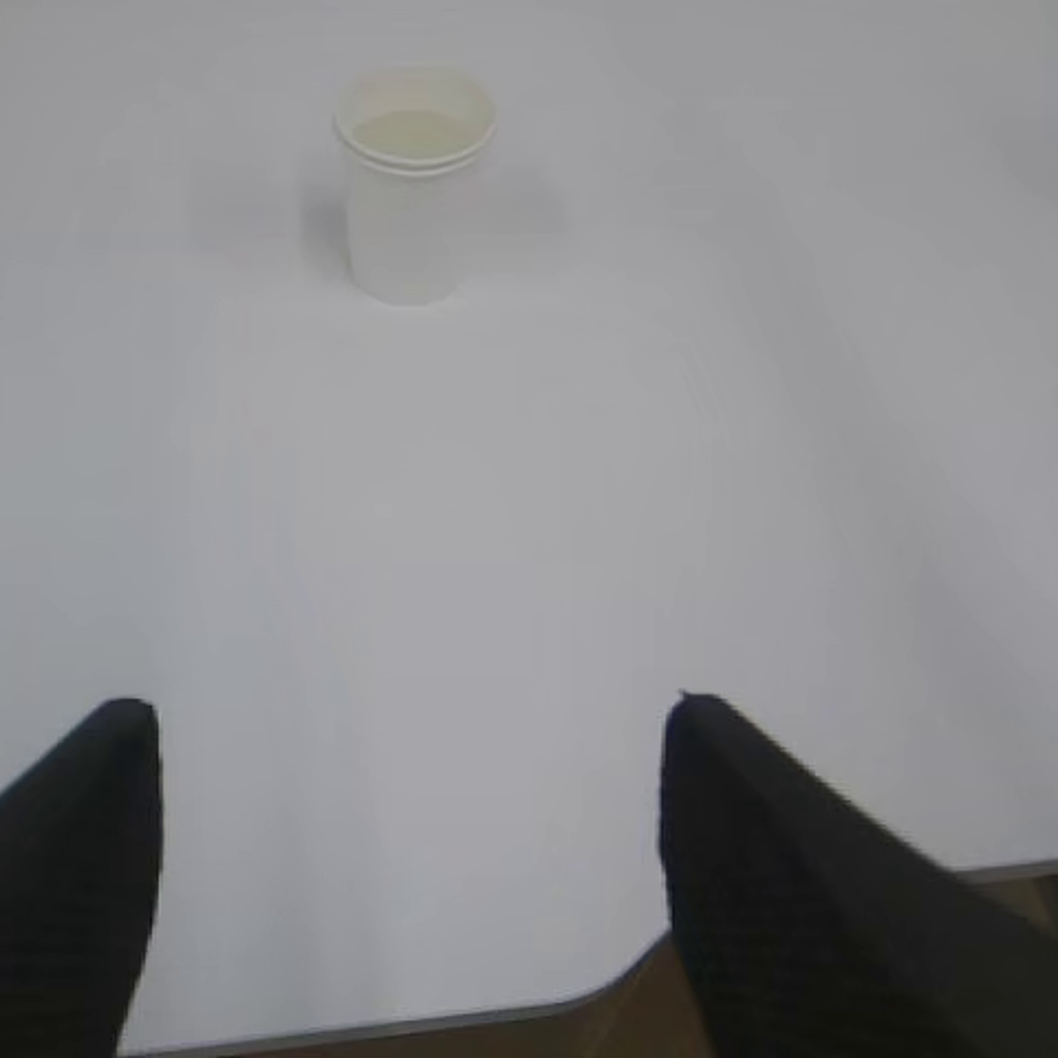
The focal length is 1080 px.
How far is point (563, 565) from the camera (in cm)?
41.6
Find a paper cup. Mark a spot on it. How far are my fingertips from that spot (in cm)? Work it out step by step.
Where the fingertips would meet: pixel (412, 778), depth: about 12.0 cm
Paper cup: pixel (415, 126), depth: about 49.8 cm
Forward = object depth - fingertip depth = 49.8 - 12.0 = 37.8 cm
Right of the fingertips: about 0.8 cm
Down from the fingertips: about -19.9 cm
Total distance = sqrt(forward^2 + right^2 + down^2) = sqrt(37.8^2 + 0.8^2 + (-19.9)^2) = 42.7 cm
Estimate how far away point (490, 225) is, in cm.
54.5
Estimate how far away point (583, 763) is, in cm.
36.6
